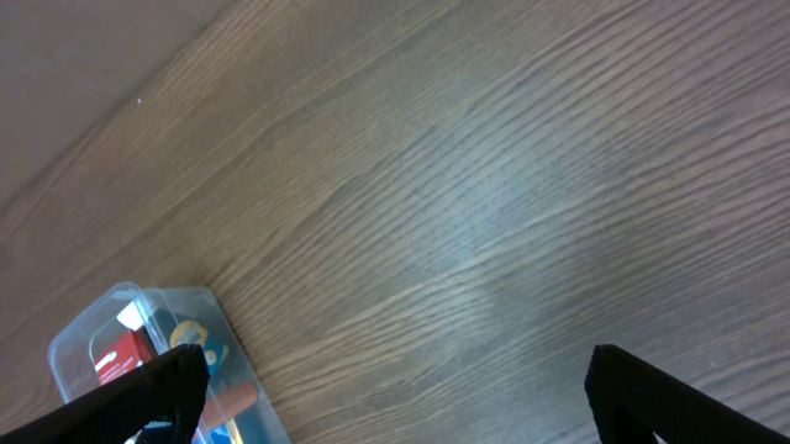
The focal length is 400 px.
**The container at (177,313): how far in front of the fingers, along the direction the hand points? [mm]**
roughly 247 mm

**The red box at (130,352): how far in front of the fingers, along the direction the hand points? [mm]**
roughly 226 mm

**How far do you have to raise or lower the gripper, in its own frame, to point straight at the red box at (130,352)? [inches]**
down 8.2 in

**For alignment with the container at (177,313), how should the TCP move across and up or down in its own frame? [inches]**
left 8.4 in; down 7.0 in

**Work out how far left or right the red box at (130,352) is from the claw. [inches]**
left 10.1 in

